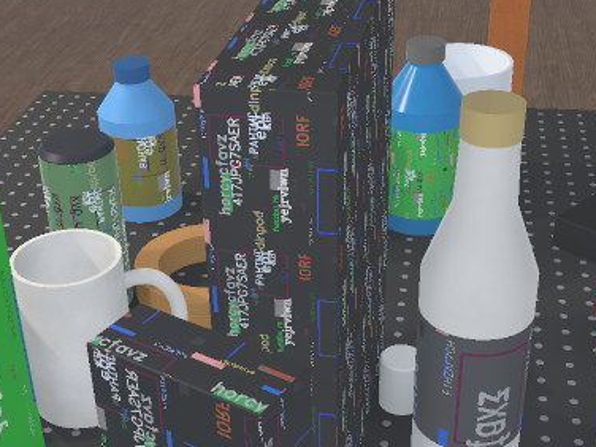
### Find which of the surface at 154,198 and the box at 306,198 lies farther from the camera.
the surface at 154,198

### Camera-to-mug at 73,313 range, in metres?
0.586 m

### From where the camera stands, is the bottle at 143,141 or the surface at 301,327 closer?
the surface at 301,327

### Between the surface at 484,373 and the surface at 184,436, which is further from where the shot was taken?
the surface at 484,373

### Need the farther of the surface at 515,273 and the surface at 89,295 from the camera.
the surface at 89,295

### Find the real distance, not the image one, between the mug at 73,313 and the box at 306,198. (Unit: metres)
0.214 m

